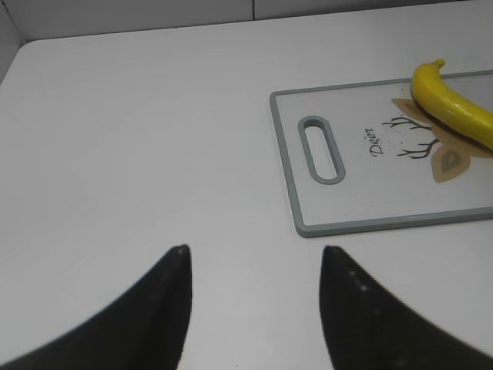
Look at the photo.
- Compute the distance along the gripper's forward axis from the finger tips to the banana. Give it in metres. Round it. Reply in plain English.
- Something like 0.33 metres.
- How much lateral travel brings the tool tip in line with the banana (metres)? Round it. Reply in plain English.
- From here, 0.23 metres right.
